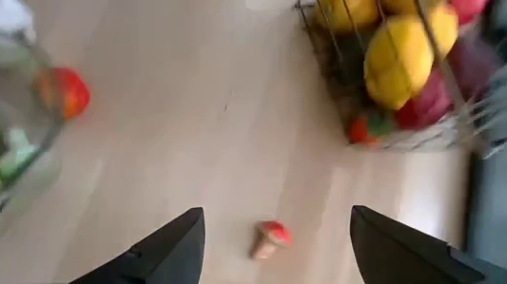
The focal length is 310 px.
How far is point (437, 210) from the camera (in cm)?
36.3
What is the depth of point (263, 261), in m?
0.262
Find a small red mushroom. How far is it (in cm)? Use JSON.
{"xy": [266, 238], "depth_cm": 25.2}
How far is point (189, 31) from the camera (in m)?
0.265
